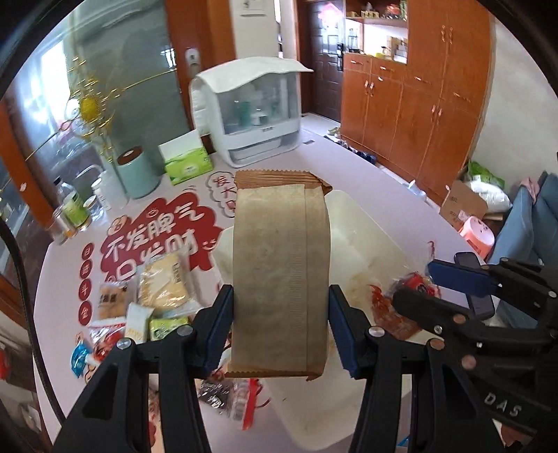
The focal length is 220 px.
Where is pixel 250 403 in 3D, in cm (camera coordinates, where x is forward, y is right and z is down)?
(22.4, -3.7, 22.7)

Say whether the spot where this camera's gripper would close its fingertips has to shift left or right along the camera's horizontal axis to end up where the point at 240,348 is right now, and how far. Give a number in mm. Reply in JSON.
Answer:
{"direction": "left", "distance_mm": 20}

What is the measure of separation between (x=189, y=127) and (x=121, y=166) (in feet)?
0.873

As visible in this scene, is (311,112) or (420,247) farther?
(311,112)

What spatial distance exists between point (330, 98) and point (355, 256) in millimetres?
2951

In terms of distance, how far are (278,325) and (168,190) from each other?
57.5 cm

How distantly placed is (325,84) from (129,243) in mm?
3077

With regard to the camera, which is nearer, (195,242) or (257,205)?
(257,205)

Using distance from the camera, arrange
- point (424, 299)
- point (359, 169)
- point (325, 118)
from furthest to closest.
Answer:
1. point (325, 118)
2. point (359, 169)
3. point (424, 299)

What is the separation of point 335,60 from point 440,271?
306.4 cm

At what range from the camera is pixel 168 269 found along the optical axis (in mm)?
342

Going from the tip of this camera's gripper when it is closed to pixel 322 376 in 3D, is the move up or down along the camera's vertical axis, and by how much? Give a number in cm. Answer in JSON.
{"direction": "down", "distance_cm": 15.8}

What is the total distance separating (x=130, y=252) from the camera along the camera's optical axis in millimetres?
410

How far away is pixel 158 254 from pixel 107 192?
309 millimetres

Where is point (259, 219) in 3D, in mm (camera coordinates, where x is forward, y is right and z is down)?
(120, -10, -10)

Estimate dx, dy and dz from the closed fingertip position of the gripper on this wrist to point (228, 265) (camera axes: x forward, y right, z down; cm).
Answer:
(20.8, -8.0, 1.1)

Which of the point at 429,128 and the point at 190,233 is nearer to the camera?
the point at 190,233

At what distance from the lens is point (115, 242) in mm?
434

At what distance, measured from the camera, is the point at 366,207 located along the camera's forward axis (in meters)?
0.454

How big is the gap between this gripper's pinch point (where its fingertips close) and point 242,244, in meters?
0.038

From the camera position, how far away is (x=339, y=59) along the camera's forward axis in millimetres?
1956

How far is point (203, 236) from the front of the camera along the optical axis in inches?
16.86

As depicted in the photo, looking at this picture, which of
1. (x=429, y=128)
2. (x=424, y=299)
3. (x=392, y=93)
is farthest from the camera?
(x=392, y=93)

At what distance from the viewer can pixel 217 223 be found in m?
0.449

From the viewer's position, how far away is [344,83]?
167.0cm

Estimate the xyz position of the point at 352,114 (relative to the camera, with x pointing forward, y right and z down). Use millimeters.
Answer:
(1838, 761, -1244)

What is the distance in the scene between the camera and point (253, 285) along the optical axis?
111 mm
